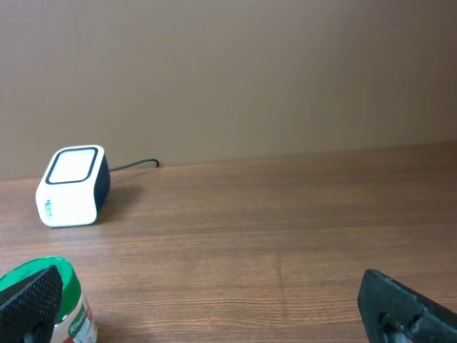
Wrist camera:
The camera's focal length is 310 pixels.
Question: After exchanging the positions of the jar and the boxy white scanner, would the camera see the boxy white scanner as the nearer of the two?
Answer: yes

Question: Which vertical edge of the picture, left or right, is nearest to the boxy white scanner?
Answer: left

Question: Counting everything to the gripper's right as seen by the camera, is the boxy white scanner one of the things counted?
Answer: no

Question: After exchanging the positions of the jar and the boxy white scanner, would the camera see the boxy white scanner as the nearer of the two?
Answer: yes

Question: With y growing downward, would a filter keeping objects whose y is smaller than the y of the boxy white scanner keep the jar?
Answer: no

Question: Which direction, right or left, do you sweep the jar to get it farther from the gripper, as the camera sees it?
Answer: left

